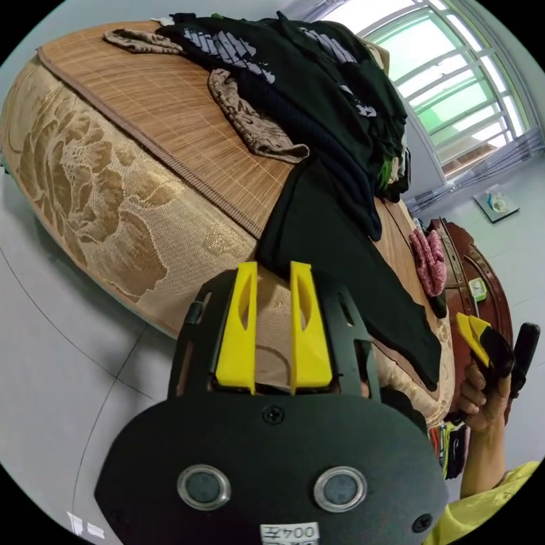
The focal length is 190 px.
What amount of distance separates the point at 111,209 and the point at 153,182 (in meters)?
0.069

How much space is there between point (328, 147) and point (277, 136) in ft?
0.456

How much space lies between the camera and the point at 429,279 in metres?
1.056

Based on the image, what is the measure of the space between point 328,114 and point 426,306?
1303 mm

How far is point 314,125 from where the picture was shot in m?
0.396

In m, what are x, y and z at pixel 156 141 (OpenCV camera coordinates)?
(-0.158, -0.177, 0.191)

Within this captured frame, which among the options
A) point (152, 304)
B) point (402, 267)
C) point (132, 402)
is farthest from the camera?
point (402, 267)

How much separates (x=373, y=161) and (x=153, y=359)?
1192 mm

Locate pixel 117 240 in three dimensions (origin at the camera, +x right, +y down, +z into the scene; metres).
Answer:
(-0.211, -0.043, 0.206)

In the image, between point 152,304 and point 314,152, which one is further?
point 314,152

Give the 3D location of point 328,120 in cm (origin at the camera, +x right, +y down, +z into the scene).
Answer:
(15.2, -41.1, 40.5)

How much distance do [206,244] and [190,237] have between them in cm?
2.1

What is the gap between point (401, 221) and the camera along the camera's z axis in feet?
4.203

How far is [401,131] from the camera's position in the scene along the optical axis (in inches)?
20.00

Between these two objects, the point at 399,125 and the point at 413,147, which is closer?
the point at 399,125

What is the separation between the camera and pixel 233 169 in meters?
0.271

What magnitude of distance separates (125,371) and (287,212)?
0.881 meters

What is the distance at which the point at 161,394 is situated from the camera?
0.652 m

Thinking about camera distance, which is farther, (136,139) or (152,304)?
(152,304)

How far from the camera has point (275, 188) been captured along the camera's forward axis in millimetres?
323

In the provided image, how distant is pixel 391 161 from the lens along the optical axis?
22.89 inches

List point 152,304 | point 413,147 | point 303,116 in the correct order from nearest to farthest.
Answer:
point 152,304 → point 303,116 → point 413,147

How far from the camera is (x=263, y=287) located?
262mm
